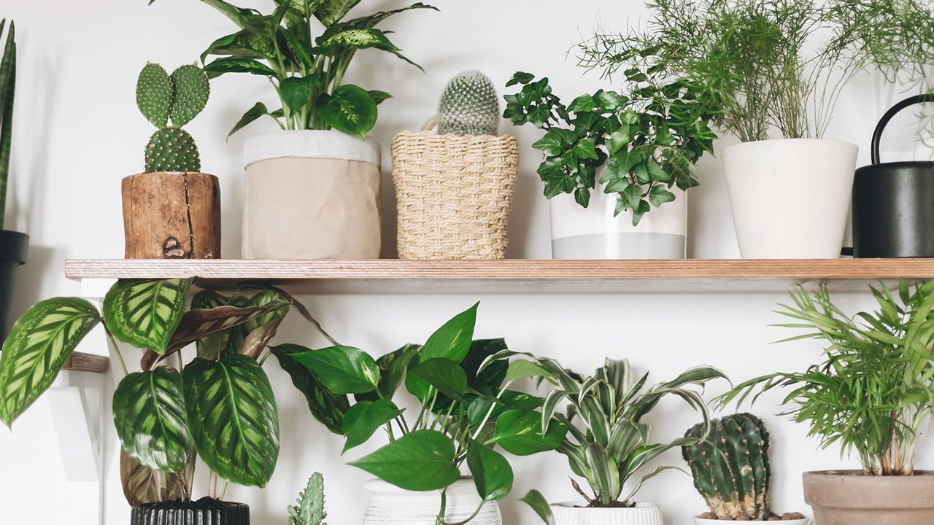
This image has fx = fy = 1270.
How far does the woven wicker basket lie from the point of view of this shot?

1.29 m

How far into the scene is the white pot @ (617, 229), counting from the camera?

1.29 m

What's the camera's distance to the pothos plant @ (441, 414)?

1.30 m

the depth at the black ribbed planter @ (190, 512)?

1.24 m

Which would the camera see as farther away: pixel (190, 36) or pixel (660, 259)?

pixel (190, 36)

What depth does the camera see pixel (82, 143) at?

1.45 m

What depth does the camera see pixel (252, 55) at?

1.32 m

